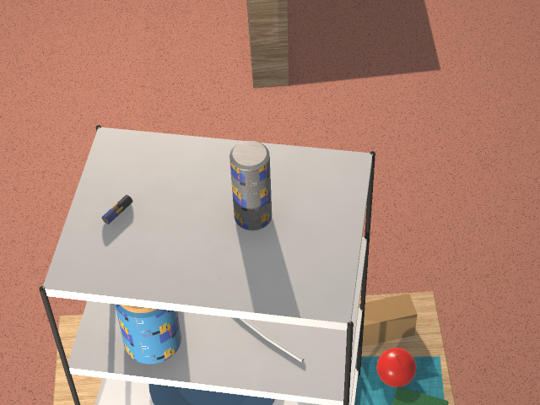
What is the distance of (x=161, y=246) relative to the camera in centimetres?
156.0

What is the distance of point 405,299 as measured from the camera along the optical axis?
84.74 inches

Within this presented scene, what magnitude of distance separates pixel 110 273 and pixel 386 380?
28.95 inches

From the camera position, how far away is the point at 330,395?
5.347 ft

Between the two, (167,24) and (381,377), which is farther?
(167,24)

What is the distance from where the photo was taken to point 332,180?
1.630 metres

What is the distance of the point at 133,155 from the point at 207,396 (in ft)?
1.449

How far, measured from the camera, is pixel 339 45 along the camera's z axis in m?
3.909

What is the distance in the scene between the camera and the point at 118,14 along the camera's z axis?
404.3 cm

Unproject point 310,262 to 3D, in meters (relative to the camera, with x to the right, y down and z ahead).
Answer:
(0.056, 0.082, 1.535)

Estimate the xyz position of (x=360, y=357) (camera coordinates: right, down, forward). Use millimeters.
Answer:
(167, 286, 2082)

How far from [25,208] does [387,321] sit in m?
1.668

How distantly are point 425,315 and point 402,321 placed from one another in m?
0.095

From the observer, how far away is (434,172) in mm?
3519

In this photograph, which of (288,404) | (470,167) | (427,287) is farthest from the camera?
(470,167)

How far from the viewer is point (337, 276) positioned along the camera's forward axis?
152.0 cm

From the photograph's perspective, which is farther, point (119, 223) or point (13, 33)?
point (13, 33)
